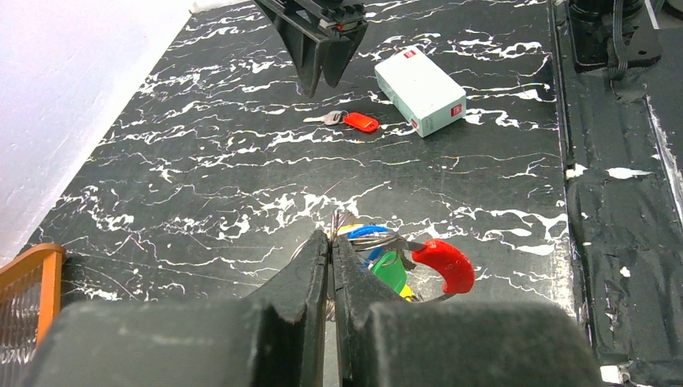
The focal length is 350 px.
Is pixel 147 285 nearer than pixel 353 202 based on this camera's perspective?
No

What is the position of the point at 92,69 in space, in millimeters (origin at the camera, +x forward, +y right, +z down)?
(621, -438, -229)

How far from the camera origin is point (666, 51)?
0.339 m

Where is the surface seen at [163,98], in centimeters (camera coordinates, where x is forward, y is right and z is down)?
(62.5, -31.1, -17.7)

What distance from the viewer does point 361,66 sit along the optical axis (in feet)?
1.593

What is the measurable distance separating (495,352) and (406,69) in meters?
0.408

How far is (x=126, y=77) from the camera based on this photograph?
2.226 feet

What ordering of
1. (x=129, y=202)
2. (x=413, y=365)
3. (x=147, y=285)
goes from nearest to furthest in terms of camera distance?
(x=413, y=365)
(x=147, y=285)
(x=129, y=202)

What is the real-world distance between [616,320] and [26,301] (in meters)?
0.627

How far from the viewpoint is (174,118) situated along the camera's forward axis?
57.4 cm

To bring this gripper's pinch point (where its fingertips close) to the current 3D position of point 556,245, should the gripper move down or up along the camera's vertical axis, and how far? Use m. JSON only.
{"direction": "down", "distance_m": 0.021}

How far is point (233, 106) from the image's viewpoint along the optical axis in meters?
0.536

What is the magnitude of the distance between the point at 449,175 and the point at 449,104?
0.244ft

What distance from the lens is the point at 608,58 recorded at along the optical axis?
0.351m

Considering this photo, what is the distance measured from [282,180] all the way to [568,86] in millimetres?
324

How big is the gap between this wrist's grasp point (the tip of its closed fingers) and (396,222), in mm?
196

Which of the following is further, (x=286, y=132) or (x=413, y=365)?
(x=286, y=132)

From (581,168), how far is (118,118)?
717mm

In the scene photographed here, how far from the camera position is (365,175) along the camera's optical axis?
379 mm

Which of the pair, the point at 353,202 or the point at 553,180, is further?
the point at 353,202

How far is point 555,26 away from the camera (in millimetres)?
408

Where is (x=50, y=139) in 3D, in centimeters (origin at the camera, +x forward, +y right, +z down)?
(56.5, -46.8, -9.4)

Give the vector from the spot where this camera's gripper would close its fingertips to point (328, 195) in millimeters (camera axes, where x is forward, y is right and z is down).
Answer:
(231, -5, -19)

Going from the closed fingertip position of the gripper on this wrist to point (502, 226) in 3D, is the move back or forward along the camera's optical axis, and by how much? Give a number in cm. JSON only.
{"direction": "forward", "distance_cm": 15.0}

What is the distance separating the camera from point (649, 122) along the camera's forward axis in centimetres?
30.8

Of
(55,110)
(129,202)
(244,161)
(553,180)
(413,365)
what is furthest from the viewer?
(55,110)
